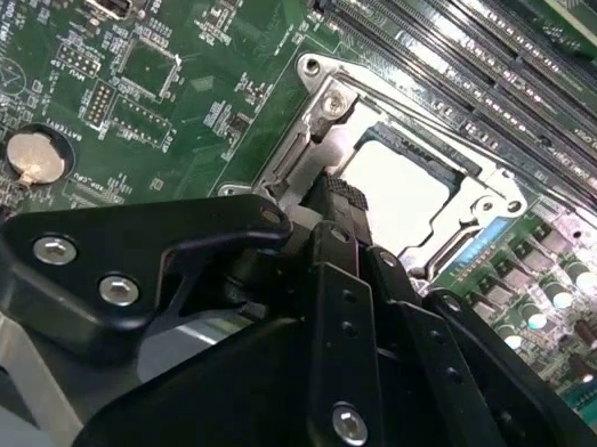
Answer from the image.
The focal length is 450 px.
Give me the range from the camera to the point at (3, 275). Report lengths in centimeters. Somewhere near 6.9cm.
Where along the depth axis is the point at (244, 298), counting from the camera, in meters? Around 0.113m.
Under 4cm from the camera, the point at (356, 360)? No
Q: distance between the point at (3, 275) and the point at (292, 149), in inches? Around 4.2in, point to point.
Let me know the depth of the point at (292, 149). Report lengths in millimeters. 160mm.
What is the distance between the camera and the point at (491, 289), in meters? The point at (491, 289) sits about 0.189m away.
